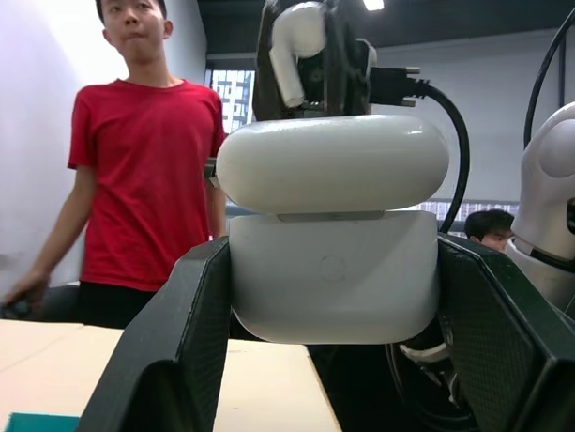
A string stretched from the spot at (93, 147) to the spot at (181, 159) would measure 225 mm.
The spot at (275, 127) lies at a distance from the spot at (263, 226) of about 24 mm.
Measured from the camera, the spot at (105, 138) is 922 mm away.
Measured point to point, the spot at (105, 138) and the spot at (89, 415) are 995 mm apart.
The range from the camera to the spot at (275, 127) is 85 mm.
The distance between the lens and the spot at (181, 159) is 949 mm.
